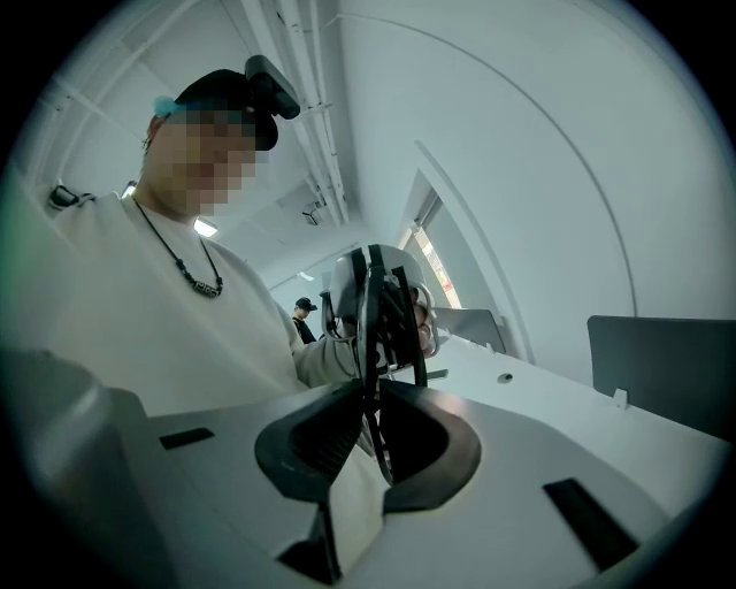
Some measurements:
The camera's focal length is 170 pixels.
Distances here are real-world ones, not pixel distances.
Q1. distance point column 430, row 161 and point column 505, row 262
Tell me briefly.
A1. approx 54.5 cm

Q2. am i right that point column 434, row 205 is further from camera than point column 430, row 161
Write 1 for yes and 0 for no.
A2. 1

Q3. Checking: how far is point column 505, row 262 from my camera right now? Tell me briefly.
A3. Estimated at 57.1 cm.

